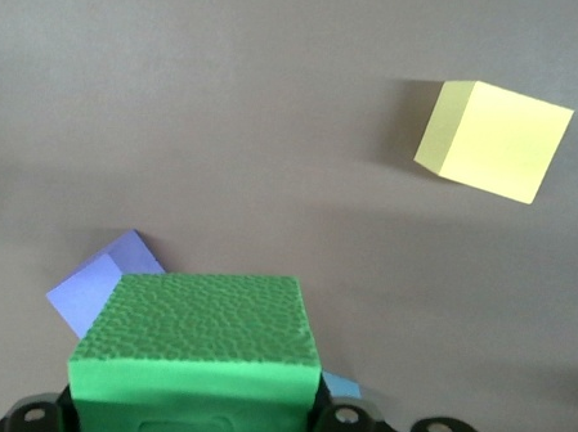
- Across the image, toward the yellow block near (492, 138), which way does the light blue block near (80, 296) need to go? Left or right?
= right
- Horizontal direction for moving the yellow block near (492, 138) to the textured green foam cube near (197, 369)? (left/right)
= left
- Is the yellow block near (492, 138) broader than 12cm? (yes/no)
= No
